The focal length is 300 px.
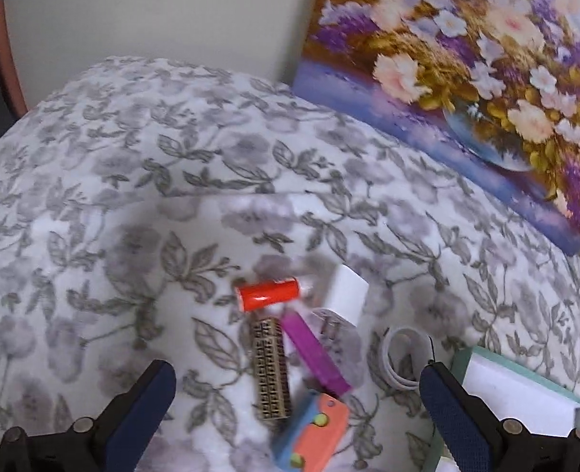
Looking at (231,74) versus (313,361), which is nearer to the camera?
(313,361)

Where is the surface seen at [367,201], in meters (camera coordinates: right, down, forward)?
(0.084, -0.038, 0.313)

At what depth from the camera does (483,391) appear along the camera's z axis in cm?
22.0

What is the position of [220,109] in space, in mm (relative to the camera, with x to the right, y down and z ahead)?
(-101, -189, 397)

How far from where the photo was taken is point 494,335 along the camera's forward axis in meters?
0.256

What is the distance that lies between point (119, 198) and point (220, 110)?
0.635 feet

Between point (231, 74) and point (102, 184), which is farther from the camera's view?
point (231, 74)

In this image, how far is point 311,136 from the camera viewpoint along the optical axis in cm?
38.3

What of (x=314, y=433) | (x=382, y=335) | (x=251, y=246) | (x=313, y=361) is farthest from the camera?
(x=251, y=246)

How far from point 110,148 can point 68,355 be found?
267 mm

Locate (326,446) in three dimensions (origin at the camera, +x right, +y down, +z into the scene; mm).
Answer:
(27, 151, 172)

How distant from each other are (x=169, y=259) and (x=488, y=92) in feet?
1.467

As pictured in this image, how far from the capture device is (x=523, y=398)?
21.6cm

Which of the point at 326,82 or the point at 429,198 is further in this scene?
the point at 326,82

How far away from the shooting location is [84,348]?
0.652ft

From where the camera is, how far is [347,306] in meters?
0.228

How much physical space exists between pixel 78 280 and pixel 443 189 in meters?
0.454

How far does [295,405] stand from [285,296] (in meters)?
0.090

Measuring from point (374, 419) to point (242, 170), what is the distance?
28.9cm

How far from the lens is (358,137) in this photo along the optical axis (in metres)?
0.398

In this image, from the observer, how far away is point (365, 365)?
9.02 inches

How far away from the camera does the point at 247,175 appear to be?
328 millimetres

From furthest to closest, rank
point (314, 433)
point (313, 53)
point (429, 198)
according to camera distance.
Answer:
point (313, 53) > point (429, 198) > point (314, 433)
